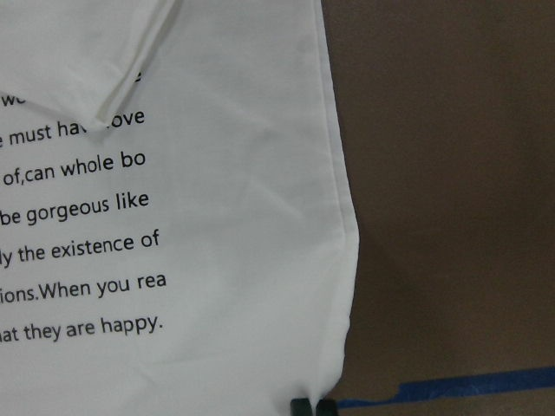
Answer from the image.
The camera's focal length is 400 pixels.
### Estimate how far from the lens the point at <230, 308> is. [centimetres]
around 21.3 cm

### Estimate how far from the lens the point at <282, 308> is. [centimetres]
around 20.9 cm

### Estimate how far from the lens the point at <155, 141> is. [centimetres]
around 21.8 cm

### Estimate how far from the lens the point at <10, 108> is. [centimetres]
around 22.9 cm

### Estimate how far from the lens the point at <316, 66> is. [centimetres]
around 20.5 cm

### Estimate how far from the lens the point at <3, 281> is. [centimetres]
around 23.2 cm

